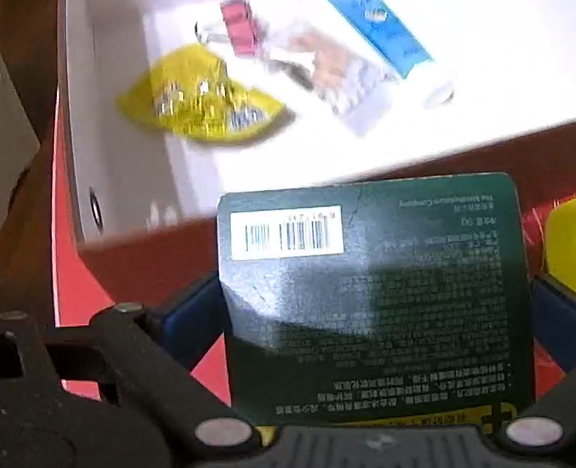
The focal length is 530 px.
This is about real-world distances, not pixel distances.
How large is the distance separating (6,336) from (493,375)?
0.118m

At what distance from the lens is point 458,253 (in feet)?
0.463

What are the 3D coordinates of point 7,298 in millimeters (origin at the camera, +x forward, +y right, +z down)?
(924, -546, 141)

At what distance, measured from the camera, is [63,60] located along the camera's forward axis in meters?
0.230

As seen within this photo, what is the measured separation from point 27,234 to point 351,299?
0.996 m

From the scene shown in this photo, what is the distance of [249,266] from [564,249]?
0.125 metres

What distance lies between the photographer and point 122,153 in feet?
1.099

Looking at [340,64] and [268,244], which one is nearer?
[268,244]

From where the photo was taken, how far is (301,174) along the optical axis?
340 mm

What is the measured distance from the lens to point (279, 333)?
144 millimetres

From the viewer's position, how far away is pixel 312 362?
14.2cm

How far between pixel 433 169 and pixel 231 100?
17.0 centimetres

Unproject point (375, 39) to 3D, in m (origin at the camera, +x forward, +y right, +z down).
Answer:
(0.373, 0.063, -0.144)

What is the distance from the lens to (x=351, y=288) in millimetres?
144

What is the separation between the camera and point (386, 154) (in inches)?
13.77

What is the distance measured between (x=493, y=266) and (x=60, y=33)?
22.6 centimetres

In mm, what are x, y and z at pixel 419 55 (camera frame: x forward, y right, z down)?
(362, 94, -129)

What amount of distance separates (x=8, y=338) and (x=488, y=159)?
207 mm

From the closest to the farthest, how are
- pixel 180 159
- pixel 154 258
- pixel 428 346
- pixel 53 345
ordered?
pixel 53 345
pixel 428 346
pixel 154 258
pixel 180 159

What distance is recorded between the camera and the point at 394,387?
0.452ft

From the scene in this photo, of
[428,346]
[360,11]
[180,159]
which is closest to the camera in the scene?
[428,346]

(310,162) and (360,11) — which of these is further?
(360,11)

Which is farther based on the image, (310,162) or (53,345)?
(310,162)
